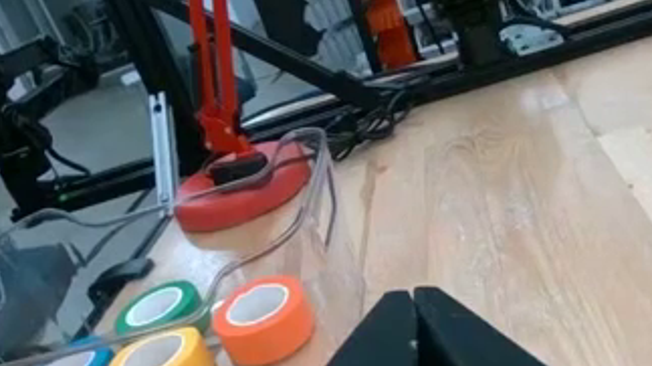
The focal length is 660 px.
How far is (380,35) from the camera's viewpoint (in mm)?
2881

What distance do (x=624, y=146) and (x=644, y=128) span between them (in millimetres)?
28

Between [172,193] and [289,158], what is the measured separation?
172 mm

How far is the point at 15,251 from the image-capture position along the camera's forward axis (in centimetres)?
55.2

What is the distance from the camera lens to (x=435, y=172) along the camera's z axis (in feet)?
1.85

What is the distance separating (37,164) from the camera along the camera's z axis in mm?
856

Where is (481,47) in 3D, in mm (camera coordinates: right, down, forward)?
(171, -148, 714)

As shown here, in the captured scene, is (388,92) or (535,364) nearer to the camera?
(535,364)

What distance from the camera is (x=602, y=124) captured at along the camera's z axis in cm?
53.2

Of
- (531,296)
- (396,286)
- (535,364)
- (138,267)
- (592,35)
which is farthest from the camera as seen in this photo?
(592,35)

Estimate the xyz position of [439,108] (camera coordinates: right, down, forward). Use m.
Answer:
(0.124, -0.081, 0.715)

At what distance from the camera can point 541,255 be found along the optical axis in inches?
15.72

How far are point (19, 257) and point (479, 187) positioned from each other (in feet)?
1.27

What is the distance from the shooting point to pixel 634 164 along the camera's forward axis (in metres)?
0.46

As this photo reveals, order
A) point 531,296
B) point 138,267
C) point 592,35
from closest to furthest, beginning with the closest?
point 531,296, point 138,267, point 592,35

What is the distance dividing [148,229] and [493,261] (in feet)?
1.35

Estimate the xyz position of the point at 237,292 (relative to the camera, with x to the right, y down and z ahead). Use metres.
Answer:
(-0.059, 0.073, 0.438)

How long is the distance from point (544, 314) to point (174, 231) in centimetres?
41.5

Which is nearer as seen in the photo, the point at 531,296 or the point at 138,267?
the point at 531,296

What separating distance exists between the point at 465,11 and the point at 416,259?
0.35 meters

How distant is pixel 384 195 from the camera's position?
1.848ft

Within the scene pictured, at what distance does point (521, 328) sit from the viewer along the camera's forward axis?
34.5 centimetres

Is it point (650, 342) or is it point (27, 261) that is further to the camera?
point (27, 261)
